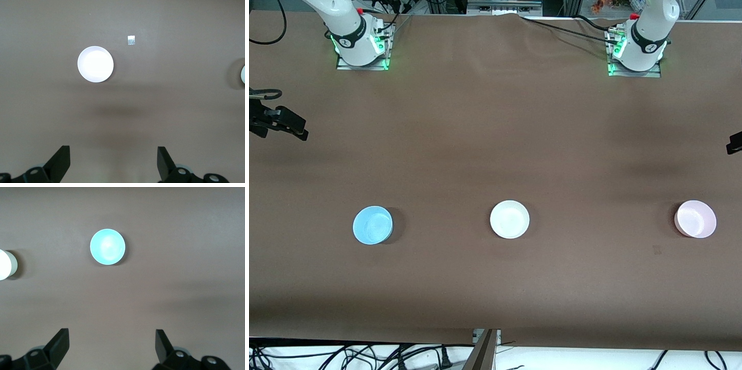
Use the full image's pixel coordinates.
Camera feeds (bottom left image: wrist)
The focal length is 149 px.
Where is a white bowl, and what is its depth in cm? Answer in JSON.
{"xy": [6, 265], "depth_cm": 54.0}
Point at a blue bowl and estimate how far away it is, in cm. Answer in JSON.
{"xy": [107, 247], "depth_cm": 53.9}
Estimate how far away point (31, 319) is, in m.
0.620
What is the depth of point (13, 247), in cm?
57.4
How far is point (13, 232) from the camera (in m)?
0.565
